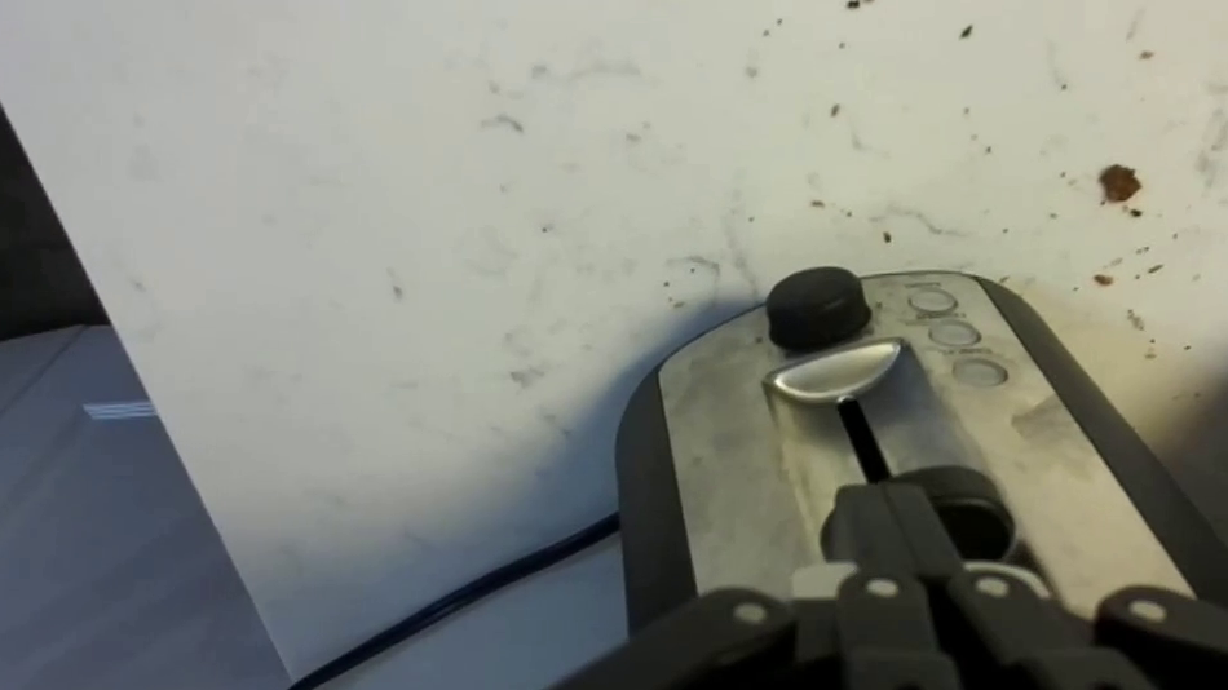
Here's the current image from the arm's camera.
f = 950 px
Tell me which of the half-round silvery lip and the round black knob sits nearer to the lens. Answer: Looks like the round black knob.
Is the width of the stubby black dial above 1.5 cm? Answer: yes
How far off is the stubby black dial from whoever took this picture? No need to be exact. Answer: Close to 26 cm.
